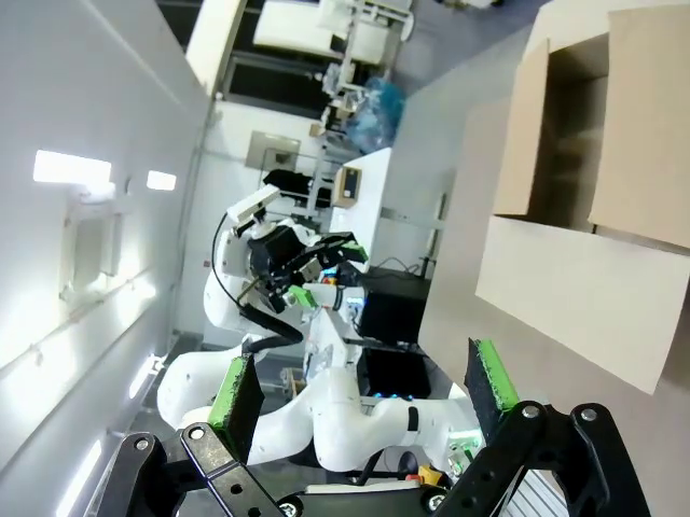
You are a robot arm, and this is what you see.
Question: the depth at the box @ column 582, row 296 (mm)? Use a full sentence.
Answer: Looking through the camera, the box @ column 582, row 296 is about 354 mm away.

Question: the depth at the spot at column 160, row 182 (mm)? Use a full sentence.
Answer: Looking through the camera, the spot at column 160, row 182 is about 3248 mm away.

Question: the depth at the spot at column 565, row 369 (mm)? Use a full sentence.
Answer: Looking through the camera, the spot at column 565, row 369 is about 476 mm away.

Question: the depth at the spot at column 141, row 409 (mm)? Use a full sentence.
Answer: Looking through the camera, the spot at column 141, row 409 is about 3311 mm away.

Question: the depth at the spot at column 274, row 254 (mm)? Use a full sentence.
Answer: Looking through the camera, the spot at column 274, row 254 is about 537 mm away.

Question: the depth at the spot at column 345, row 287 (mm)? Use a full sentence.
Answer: Looking through the camera, the spot at column 345, row 287 is about 2022 mm away.

